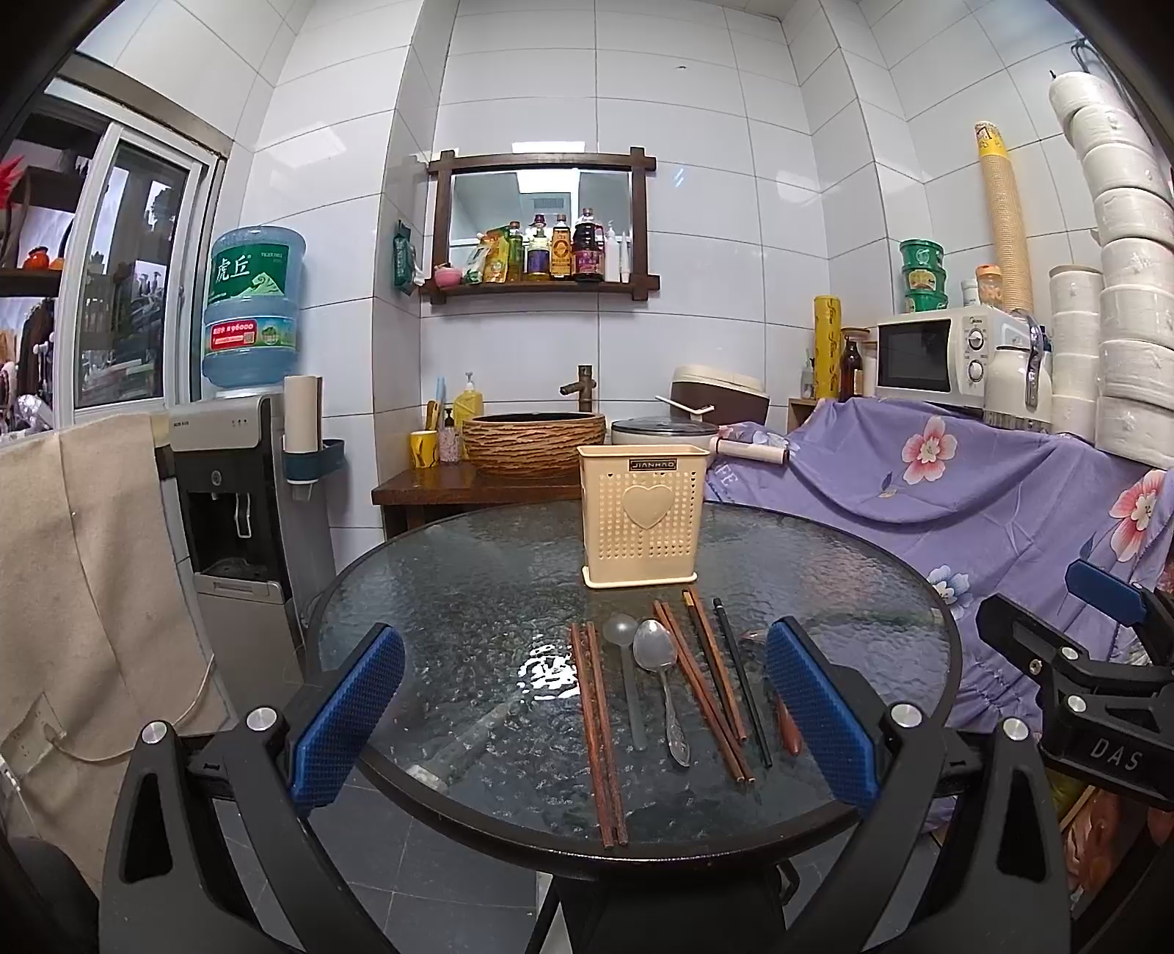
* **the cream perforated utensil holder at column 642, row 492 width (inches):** 5.3
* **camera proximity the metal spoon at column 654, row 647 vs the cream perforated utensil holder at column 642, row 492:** metal spoon
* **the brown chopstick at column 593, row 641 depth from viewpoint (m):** 0.391
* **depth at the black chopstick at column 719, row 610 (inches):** 17.2
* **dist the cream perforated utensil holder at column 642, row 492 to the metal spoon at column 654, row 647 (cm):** 18.1
